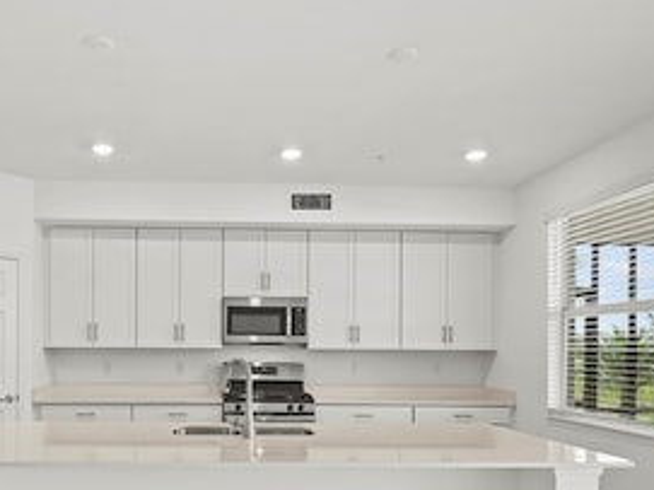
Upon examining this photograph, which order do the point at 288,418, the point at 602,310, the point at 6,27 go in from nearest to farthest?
the point at 6,27, the point at 602,310, the point at 288,418

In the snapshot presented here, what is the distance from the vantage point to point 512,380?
5408 mm

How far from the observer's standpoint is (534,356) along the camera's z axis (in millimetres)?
5097

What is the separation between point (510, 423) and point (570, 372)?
0.81 metres

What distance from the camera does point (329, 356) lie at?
5785 mm

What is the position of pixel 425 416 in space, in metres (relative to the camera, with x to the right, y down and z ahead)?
(0.77, 1.40, 5.41)

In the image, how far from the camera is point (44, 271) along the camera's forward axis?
5.14 m

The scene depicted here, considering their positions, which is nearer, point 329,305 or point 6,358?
point 6,358

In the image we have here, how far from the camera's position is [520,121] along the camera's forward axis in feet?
13.4

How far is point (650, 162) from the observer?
4.06 m

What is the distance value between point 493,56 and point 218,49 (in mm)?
1192

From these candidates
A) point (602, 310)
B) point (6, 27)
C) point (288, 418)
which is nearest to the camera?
point (6, 27)

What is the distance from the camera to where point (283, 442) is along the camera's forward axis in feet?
8.84

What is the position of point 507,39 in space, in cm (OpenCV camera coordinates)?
(71, -80, 305)

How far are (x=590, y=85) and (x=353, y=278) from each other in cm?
248

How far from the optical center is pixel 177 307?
529 cm

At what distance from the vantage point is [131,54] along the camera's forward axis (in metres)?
2.97

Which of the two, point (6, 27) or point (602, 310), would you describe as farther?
point (602, 310)

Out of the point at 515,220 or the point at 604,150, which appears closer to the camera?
the point at 604,150

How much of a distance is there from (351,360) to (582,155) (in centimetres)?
235

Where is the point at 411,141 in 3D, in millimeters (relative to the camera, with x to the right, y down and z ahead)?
(481, -598, 4392)

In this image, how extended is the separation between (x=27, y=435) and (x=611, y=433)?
334 centimetres

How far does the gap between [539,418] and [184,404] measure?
2623 mm
